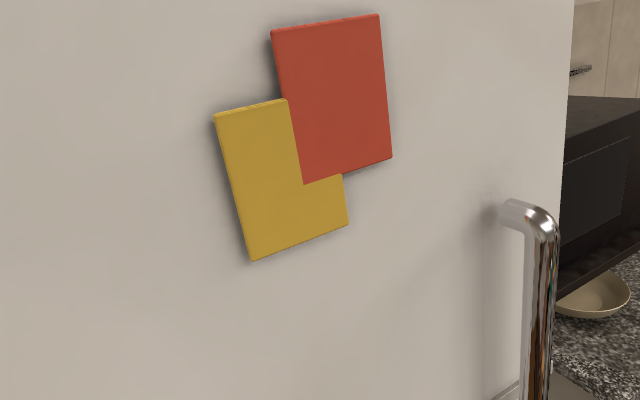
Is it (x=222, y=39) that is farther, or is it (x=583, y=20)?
(x=583, y=20)

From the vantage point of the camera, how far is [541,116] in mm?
344

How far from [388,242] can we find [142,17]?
21.2 cm

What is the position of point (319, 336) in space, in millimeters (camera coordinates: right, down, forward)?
(0, 100, 294)

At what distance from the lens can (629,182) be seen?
1082 mm

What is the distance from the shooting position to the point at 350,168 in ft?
0.83

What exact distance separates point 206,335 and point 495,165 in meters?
0.26

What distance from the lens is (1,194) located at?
18.3 centimetres

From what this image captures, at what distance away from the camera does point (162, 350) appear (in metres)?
0.24

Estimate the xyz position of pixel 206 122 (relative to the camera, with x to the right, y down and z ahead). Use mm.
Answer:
(-61, -42, 216)

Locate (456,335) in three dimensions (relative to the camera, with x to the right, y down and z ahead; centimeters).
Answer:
(12.7, 12.6, 37.1)

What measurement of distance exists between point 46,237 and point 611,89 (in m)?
1.86

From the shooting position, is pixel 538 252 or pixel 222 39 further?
pixel 538 252

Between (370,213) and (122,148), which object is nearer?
(122,148)

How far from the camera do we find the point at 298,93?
0.736ft

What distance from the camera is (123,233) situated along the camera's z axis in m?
0.21

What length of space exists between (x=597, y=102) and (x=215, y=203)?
1278mm

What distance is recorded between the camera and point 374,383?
0.34 meters

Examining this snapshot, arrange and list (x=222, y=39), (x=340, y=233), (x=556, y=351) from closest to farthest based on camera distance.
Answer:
(x=222, y=39) < (x=340, y=233) < (x=556, y=351)

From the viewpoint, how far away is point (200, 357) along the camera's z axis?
0.25 metres

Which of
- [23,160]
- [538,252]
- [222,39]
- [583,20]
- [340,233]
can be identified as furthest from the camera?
[583,20]

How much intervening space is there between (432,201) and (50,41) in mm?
256

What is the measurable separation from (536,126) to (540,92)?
2.8 cm
